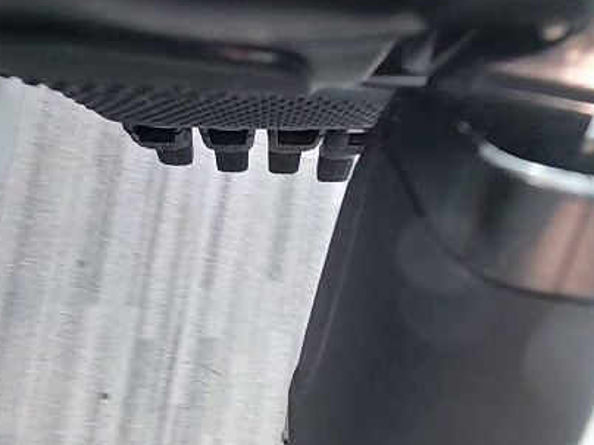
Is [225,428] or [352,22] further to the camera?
[225,428]

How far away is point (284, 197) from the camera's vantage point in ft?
2.280

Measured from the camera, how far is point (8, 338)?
1.647 ft

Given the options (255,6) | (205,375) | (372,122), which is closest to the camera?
(255,6)

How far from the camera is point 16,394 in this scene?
20.25 inches

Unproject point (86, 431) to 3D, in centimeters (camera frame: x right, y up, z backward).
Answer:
(-28.1, -27.8, -56.6)

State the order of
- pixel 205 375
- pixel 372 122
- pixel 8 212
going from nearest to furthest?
pixel 372 122 < pixel 8 212 < pixel 205 375

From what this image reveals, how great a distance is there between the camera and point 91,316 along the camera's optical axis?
552 mm

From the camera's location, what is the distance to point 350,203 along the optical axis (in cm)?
6.3

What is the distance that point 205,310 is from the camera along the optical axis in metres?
0.642

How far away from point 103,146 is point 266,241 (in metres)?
0.278

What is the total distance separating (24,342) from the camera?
1.679ft

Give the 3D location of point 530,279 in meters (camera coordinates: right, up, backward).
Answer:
(0.025, -0.006, -0.049)

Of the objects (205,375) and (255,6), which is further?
(205,375)

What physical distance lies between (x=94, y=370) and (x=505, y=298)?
2.029 feet

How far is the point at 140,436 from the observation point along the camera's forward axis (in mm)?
610

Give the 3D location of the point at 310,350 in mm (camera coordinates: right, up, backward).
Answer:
(2, -20, -69)

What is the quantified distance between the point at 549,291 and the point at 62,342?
1.978ft

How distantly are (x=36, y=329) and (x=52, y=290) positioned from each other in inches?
2.03

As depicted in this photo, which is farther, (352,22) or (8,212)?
(8,212)

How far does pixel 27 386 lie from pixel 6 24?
1.974 feet

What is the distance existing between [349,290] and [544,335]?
0.075 feet

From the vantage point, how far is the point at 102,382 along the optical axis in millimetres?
570
